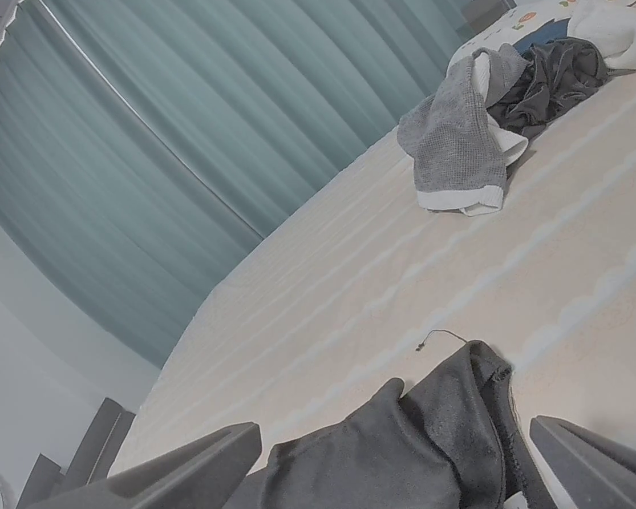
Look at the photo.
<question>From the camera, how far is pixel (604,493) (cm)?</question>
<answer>3.4 centimeters</answer>
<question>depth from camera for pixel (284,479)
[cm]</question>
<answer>19.4 centimeters</answer>
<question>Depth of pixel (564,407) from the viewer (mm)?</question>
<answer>100 millimeters</answer>
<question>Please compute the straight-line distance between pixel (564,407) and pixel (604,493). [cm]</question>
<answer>8.8 centimeters</answer>
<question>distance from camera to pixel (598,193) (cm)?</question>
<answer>16.5 centimeters</answer>
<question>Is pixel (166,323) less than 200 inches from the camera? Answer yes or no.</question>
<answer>Yes</answer>
